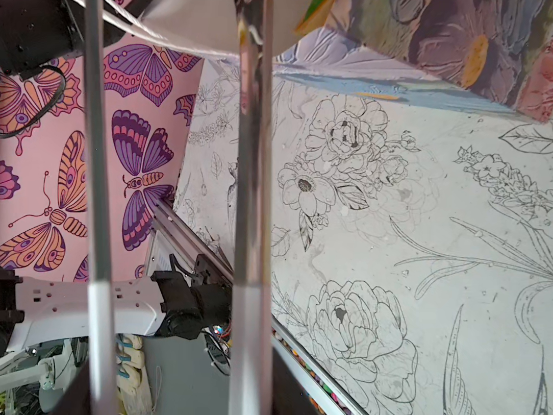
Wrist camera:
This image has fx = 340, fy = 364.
**Is pixel [377, 404] at less than 35 centimetres from the camera?
[A] Yes
[B] No**
B

**How long would a straight line from pixel [344, 409] to pixel [119, 120] be?
[A] 129.6 centimetres
[B] 59.7 centimetres
[C] 27.5 centimetres
[D] 281.5 centimetres**
B

**What's the camera's distance to pixel [344, 409]?
[A] 25.8 centimetres
[B] 46.1 centimetres**
B

**Can you tell how far pixel [119, 120] is from the camera?
[A] 66.5 centimetres
[B] 127.9 centimetres**
A

**Depth reading at pixel [295, 159]?
[A] 32.3 centimetres
[B] 50.9 centimetres**
B

